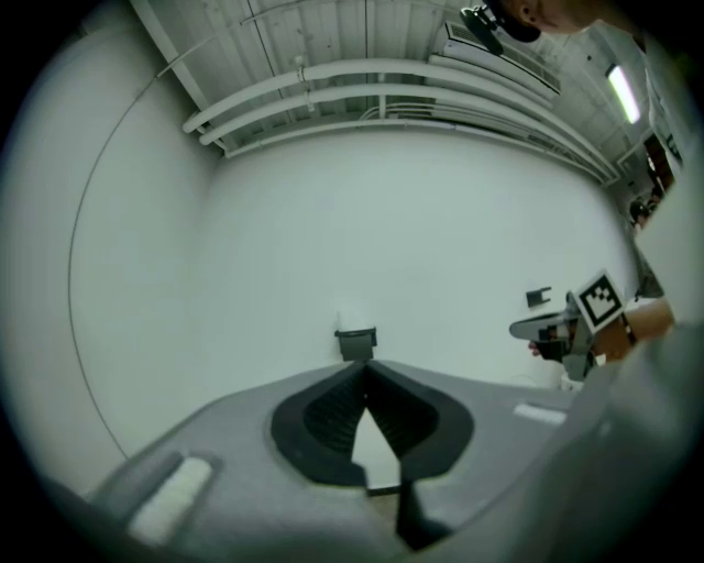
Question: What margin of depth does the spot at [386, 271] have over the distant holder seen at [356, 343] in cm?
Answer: The spot at [386, 271] is farther by 16.4 cm.

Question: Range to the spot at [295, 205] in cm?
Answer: It's roughly 100.5 cm from the lens.

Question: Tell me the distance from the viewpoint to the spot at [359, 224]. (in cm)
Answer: I'd estimate 94.8 cm.

